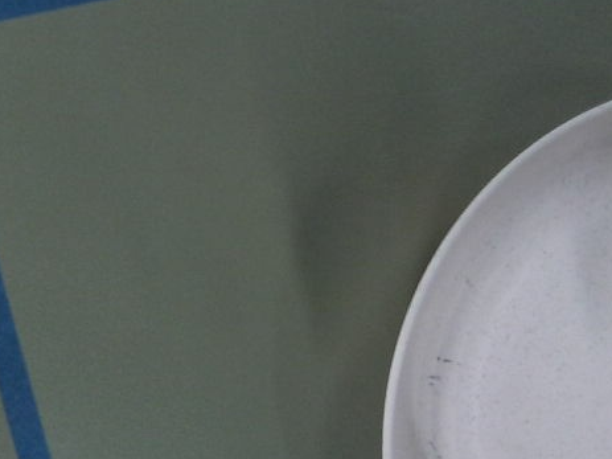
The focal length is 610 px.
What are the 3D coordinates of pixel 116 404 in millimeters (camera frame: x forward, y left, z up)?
(208, 63, -58)

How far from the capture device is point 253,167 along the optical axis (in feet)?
0.685

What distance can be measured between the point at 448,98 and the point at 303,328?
0.310 feet

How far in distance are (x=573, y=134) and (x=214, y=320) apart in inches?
5.18

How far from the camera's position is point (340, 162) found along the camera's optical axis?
211mm

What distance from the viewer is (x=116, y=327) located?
208mm

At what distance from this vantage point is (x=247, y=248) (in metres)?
0.210

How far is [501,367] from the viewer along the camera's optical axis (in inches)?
8.25

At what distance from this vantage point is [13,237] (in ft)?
0.671

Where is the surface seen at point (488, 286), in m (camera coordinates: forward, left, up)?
(0.208, -0.062, -0.019)

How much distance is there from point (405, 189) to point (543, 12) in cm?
8.1

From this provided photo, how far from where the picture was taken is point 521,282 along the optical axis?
210 mm

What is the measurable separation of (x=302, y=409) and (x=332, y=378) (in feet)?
0.048

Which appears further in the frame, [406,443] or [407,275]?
[407,275]

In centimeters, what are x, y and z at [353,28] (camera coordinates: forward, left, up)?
(20.9, -1.6, 6.9)

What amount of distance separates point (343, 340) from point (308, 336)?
12 mm

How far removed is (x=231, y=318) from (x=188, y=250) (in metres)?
0.027

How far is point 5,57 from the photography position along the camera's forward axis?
0.203 m

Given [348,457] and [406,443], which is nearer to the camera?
[406,443]

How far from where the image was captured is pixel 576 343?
212mm
